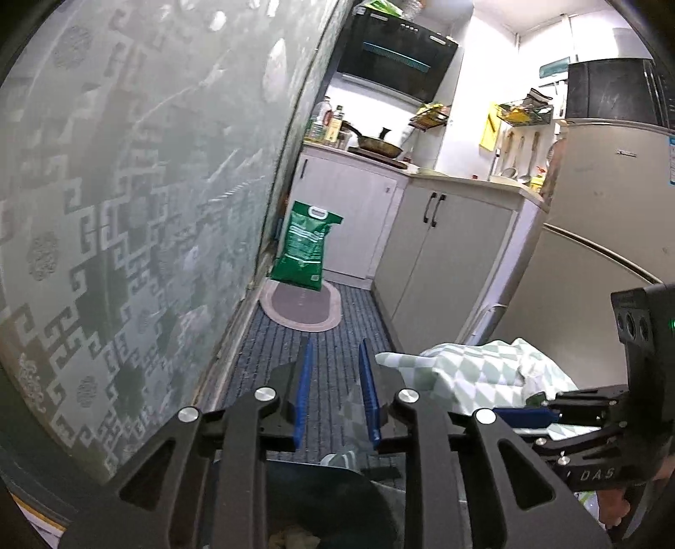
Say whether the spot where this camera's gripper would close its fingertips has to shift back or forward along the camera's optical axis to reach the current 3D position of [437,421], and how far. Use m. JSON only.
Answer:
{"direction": "back", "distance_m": 0.067}

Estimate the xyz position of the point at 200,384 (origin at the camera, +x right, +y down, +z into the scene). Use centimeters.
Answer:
(-28.6, 22.2, 46.7)

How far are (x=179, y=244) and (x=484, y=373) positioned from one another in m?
0.398

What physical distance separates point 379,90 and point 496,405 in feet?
6.305

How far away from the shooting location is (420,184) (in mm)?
1128

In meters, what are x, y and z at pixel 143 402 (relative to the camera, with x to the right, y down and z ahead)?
(-0.227, 0.146, 0.220)

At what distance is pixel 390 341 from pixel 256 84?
103.3cm

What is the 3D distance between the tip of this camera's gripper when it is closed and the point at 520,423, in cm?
15.5

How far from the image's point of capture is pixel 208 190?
31.9 cm

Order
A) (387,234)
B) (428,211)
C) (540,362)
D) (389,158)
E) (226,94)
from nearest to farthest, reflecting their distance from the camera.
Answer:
(226,94) → (540,362) → (428,211) → (389,158) → (387,234)

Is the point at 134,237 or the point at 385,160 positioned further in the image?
the point at 385,160

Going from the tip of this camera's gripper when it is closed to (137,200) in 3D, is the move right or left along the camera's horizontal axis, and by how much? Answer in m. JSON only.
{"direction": "left", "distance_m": 0.167}

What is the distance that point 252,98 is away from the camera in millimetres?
342

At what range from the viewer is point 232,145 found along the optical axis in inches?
13.61

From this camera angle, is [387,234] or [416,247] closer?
[416,247]

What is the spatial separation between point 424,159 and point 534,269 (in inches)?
46.78

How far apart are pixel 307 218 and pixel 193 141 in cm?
108.4

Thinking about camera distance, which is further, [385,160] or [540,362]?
[385,160]

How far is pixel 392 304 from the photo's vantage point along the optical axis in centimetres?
116.3

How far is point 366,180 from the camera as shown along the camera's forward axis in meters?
1.279

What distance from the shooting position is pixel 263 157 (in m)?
0.580

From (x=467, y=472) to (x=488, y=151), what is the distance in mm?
1672

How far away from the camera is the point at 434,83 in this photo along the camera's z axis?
1319mm

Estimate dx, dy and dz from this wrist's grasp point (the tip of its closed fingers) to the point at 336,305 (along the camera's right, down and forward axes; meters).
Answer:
(0.009, 0.091, 1.129)

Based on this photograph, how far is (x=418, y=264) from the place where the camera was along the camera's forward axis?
39.16 inches

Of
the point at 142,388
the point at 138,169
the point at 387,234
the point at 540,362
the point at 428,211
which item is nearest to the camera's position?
the point at 138,169

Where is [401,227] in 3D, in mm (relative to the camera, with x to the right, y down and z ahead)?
(336, -265, 1259)
